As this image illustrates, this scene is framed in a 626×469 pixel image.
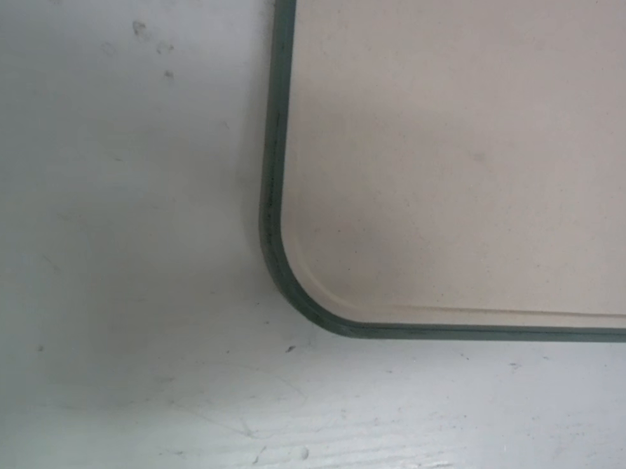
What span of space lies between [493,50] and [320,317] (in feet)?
0.382

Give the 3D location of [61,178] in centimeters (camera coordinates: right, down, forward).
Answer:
(-6.8, -1.4, 13.4)

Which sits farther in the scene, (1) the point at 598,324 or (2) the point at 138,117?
(1) the point at 598,324

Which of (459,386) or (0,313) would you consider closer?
(0,313)

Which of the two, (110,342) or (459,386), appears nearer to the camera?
(110,342)

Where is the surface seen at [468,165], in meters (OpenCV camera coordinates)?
(0.060, -0.025, 0.158)

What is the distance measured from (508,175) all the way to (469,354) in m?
0.069

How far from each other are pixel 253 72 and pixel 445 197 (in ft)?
0.253

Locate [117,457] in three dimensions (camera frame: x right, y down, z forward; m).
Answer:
(-0.057, 0.063, 0.135)

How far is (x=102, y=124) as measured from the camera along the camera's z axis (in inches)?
5.35

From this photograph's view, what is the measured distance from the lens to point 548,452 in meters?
0.169

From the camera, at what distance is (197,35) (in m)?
0.141

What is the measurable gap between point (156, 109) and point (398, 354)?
10.9 cm

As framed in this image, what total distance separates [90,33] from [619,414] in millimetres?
249

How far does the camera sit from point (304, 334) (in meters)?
0.147

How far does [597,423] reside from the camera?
17.4 cm

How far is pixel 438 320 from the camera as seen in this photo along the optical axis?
15.7 cm

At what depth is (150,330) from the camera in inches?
5.41

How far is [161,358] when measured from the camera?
13.8 cm

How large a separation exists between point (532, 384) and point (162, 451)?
14.2 cm

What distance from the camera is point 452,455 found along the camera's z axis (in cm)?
15.9
